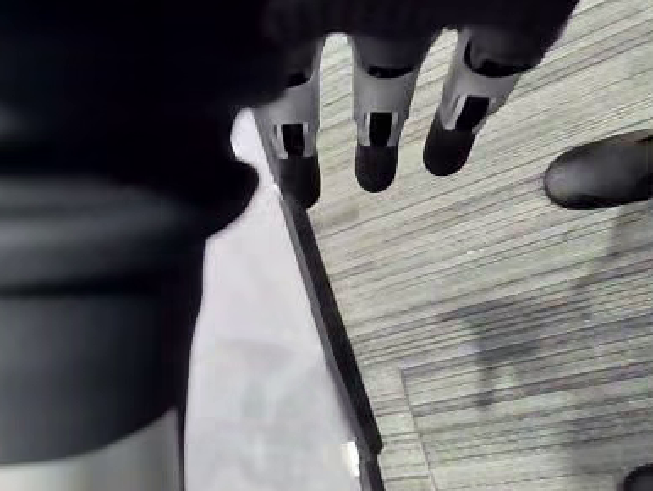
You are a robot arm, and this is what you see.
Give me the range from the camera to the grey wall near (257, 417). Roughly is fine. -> Approx. 0.46 meters.
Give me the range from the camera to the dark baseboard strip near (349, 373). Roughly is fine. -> Approx. 0.65 meters.
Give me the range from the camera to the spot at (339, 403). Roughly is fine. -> Approx. 0.61 meters.
